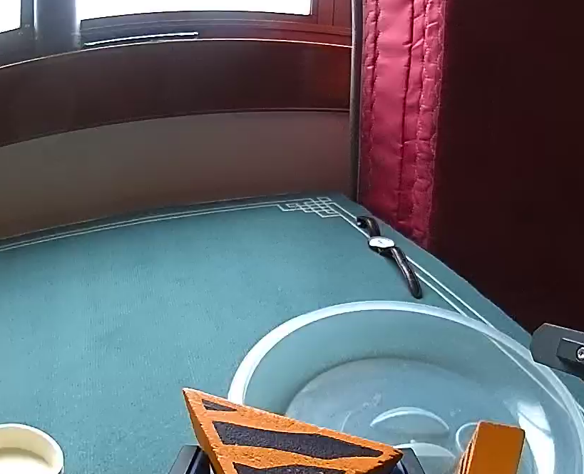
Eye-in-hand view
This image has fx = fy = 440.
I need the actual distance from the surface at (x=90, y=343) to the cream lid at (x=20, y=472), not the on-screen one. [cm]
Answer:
14.8
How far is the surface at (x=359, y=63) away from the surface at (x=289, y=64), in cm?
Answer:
10.6
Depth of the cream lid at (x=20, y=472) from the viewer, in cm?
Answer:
17.4
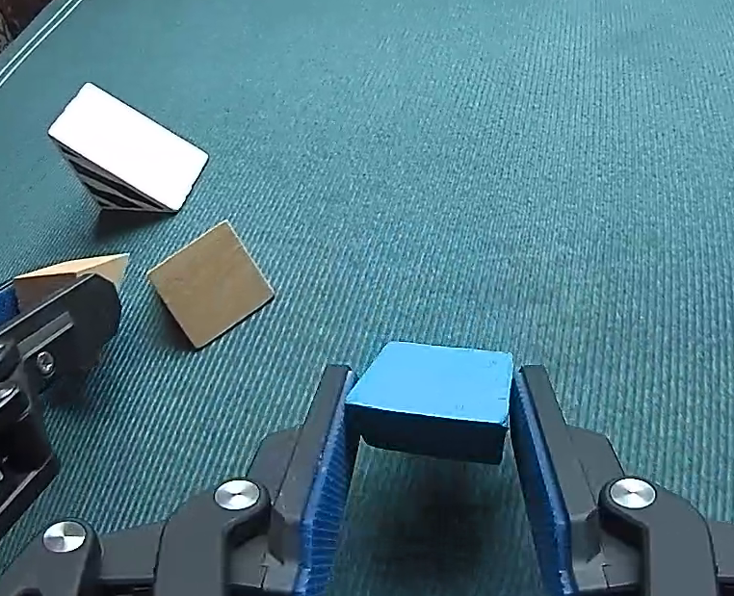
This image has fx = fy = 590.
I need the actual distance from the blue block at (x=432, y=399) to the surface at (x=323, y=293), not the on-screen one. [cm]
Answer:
7.2
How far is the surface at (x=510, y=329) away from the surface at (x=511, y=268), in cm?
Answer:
2.0
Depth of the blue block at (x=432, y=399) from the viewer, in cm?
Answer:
11.1
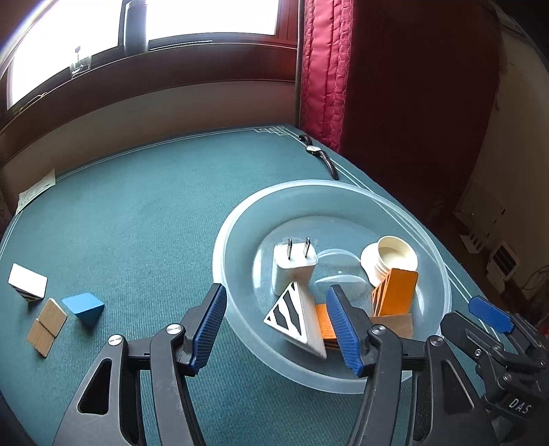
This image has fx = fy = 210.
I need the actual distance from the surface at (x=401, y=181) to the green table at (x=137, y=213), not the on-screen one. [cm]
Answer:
65.1
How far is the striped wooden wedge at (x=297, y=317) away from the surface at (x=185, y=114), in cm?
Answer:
52.6
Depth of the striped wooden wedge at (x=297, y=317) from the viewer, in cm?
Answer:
12.4
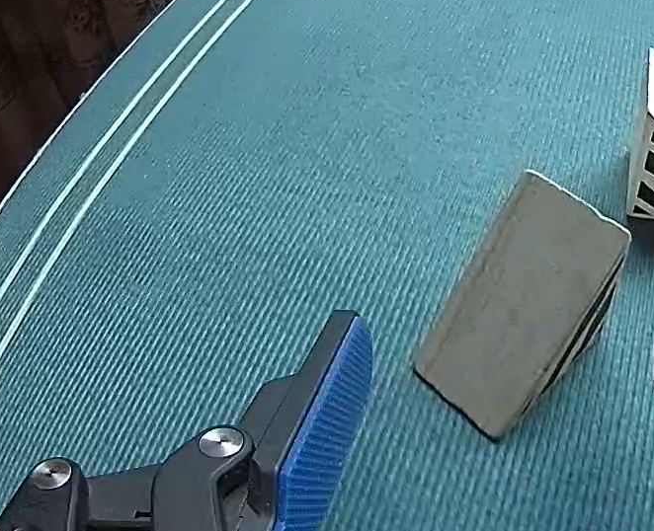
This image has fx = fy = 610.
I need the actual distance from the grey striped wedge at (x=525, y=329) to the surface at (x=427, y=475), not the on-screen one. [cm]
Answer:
4.2
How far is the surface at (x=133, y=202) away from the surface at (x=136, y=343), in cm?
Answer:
5.6
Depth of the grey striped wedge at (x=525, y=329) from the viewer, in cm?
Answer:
12.8
